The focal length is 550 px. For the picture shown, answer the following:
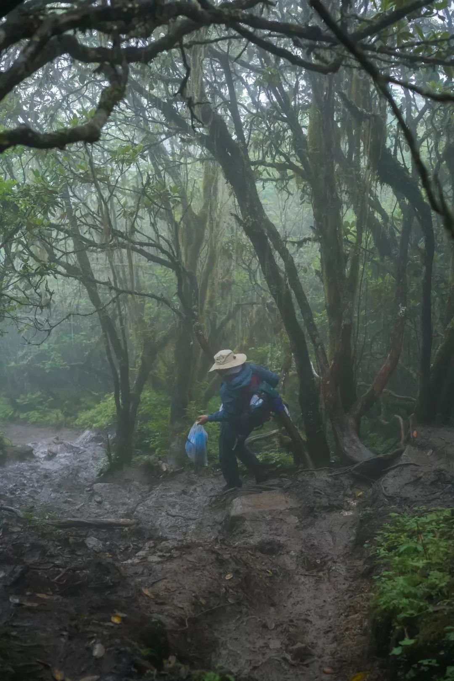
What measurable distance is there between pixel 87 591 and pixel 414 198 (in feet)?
20.9

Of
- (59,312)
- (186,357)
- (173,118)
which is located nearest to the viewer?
(173,118)

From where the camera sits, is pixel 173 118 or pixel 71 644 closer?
pixel 71 644

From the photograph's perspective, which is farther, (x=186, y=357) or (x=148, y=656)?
(x=186, y=357)

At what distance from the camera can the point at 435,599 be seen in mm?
3684

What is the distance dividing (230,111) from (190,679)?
7.67 m

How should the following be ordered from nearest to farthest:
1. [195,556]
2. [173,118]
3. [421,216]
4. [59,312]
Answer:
[195,556], [421,216], [173,118], [59,312]

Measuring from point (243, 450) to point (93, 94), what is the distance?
27.9 feet

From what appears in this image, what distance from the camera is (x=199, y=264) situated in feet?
37.2

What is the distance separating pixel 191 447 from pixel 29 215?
419 centimetres

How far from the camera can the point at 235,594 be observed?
4.74 metres

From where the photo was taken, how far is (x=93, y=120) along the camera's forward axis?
9.77ft

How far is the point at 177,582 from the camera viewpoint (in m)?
4.74

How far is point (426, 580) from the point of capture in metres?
3.92

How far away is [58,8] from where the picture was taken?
3713 millimetres

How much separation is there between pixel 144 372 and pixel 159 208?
10.4 feet

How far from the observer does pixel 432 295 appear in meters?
9.90

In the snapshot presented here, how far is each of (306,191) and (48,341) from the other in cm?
1024

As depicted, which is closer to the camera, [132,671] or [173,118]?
[132,671]

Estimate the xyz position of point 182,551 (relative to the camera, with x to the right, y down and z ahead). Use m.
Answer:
(-0.45, 2.14, 5.59)

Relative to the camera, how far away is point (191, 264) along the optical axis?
11055mm

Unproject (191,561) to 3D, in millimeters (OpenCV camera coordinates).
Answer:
(-342, 2101, 5258)

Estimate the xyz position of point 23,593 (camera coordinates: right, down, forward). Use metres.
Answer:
(-1.51, 1.87, 4.08)
